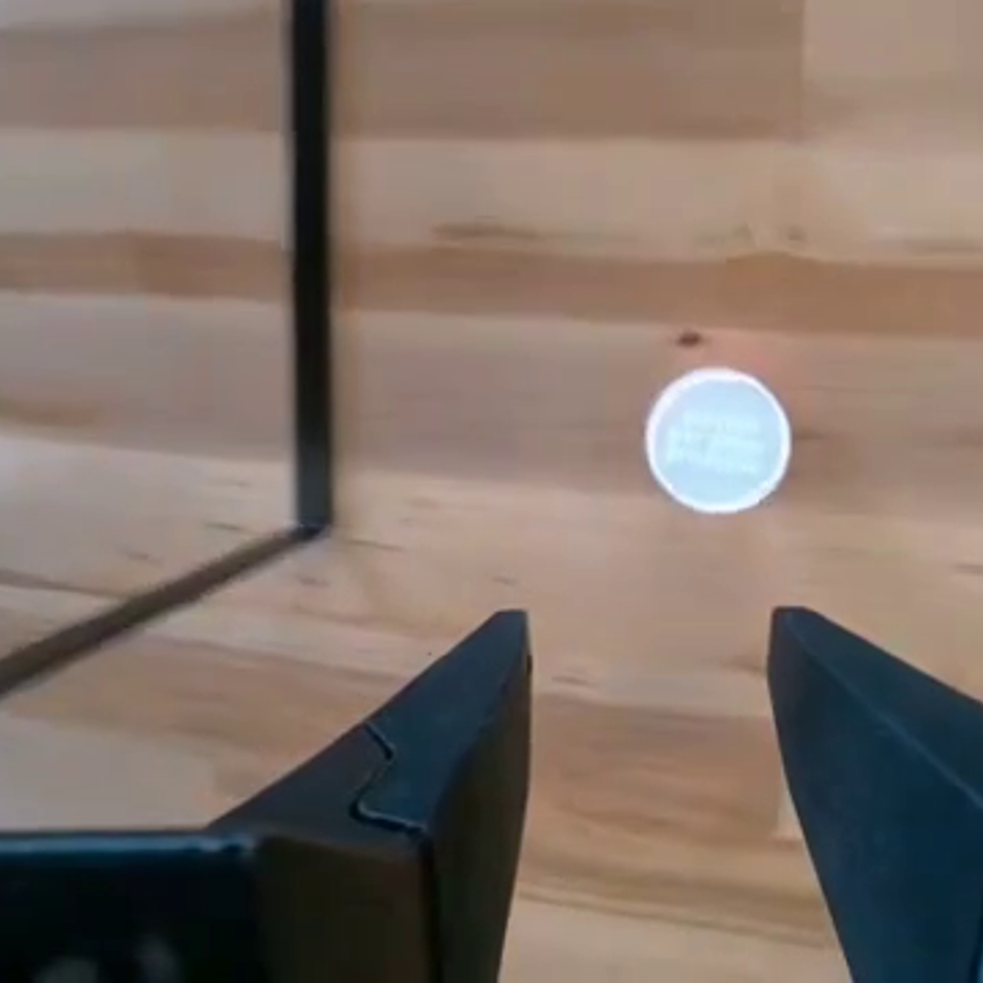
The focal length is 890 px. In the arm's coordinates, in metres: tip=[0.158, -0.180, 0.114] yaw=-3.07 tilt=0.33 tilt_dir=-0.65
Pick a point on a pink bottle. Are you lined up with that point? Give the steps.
Pink bottle: at (719, 440)
Spot straight below the gripper: (740, 496)
Gap right in the picture ~ 0.000 m
Gap up in the picture ~ 0.020 m
Picture right, in the arm's axes = (cos(yaw), sin(yaw)) = (cos(-3.07), sin(-3.07)) = (-0.997, -0.072)
Picture up, in the arm's axes = (-sin(yaw), cos(yaw)) = (0.072, -0.997)
Move = gap right * picture right + gap up * picture up = 0.000 * (-0.997, -0.072) + 0.020 * (0.072, -0.997) = (0.001, -0.020) m
Goal = tip + move = (0.158, -0.180) + (0.001, -0.020) = (0.159, -0.200) m
Distance to move = sqrt(0.001**2 + (-0.020)**2) = 0.02002 m
Lined up (within 0.02 m)? 0.02002 >= 0.02, so no
